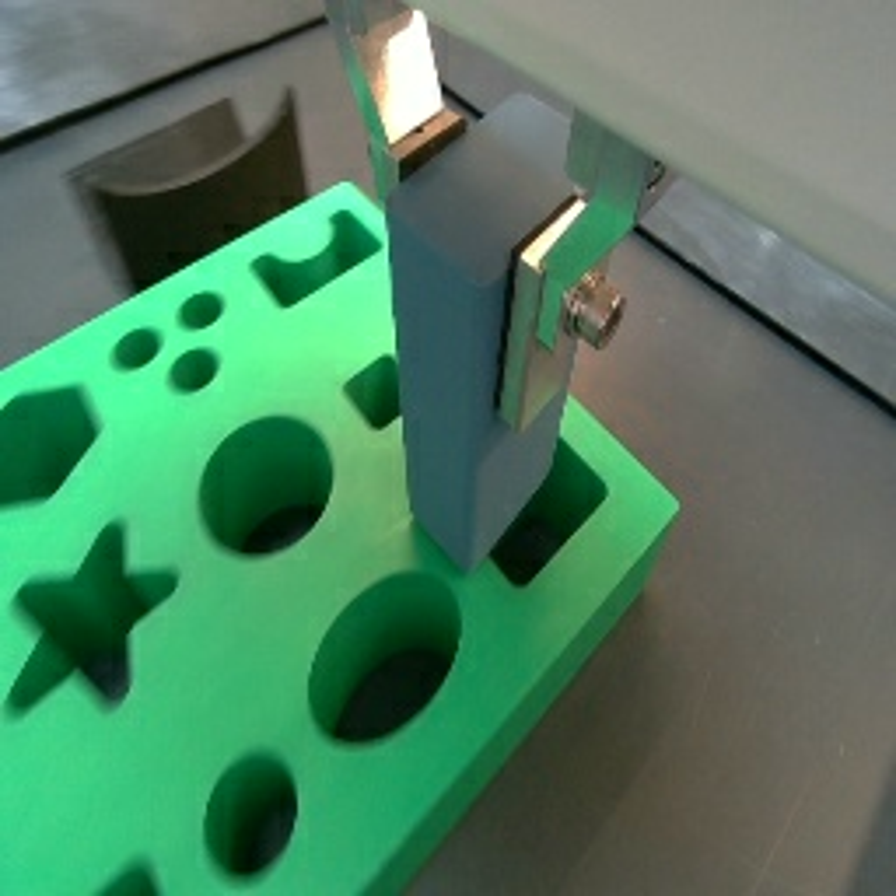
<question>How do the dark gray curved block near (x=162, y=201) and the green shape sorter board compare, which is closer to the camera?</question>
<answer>The green shape sorter board.</answer>
